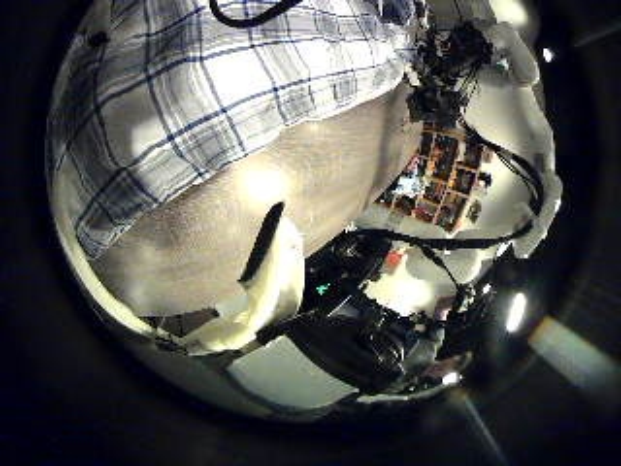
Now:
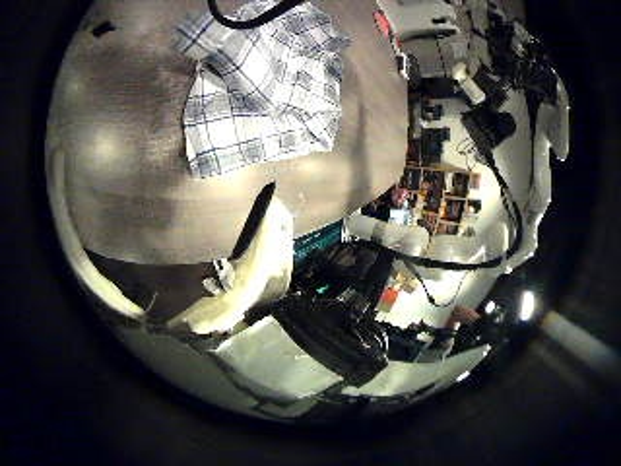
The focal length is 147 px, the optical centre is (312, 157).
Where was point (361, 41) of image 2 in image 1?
out of view
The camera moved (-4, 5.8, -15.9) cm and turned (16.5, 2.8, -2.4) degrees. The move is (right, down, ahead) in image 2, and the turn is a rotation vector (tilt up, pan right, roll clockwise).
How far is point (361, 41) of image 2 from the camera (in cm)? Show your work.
In image 1: out of view, so can't triangulate
Depth by eye ≈ 42.1 cm
